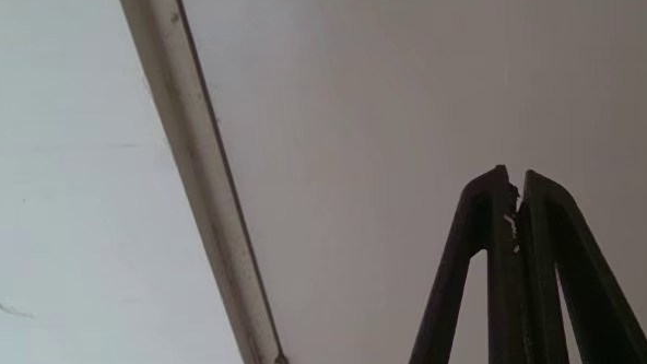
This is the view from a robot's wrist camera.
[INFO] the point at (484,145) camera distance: 626 mm
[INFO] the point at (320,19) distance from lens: 574 mm
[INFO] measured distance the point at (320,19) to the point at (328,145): 120 mm
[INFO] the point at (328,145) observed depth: 647 mm
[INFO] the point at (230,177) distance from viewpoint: 682 mm
